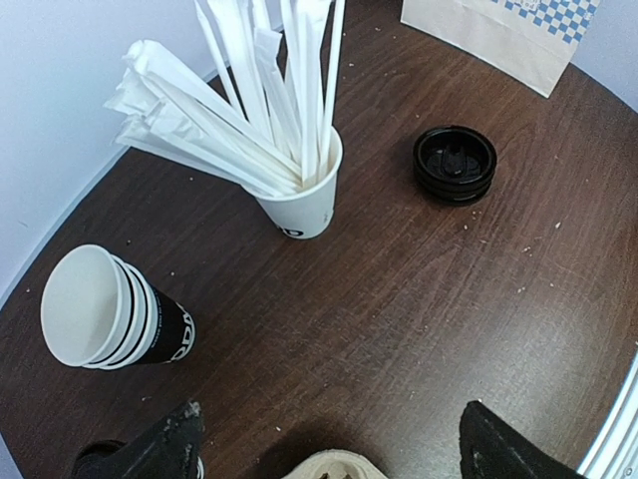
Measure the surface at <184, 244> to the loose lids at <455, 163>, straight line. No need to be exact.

About 0.31 m apart.

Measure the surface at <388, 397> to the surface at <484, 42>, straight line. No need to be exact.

Best guess: 0.51 m.

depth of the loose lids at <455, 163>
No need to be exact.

0.34 m.

